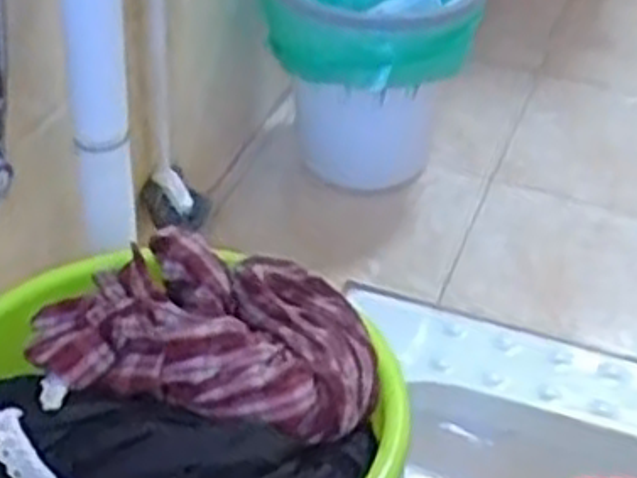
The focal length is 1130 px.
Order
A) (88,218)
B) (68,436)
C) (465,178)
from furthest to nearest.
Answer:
(465,178) → (88,218) → (68,436)

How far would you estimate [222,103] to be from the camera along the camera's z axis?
1374 millimetres

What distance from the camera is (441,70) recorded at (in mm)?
1260

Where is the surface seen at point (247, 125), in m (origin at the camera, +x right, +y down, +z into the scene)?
(-0.088, -0.140, 1.401)

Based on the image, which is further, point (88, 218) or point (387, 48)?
point (387, 48)

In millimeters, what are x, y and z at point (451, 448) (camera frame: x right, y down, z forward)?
(137, 215, 1164)

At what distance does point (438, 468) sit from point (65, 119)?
52.0cm

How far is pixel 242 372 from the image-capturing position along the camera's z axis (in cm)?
68.4

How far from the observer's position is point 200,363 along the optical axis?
2.249 ft

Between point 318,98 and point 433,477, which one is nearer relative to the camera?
point 433,477

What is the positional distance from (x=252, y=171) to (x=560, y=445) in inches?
21.62

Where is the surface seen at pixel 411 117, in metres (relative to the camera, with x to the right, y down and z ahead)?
(0.104, -0.136, 1.255)

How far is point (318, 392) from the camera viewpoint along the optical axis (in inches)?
28.24

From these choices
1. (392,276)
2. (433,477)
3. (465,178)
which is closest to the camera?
(433,477)

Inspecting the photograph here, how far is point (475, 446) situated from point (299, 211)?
0.438 m

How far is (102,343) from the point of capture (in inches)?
28.87

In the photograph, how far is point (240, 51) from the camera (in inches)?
53.18

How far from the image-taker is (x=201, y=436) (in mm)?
656

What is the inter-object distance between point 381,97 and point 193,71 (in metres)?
0.234

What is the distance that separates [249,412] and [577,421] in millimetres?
572

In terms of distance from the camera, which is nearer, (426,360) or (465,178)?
(426,360)

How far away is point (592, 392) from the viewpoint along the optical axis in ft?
3.869

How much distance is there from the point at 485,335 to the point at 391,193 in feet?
0.741
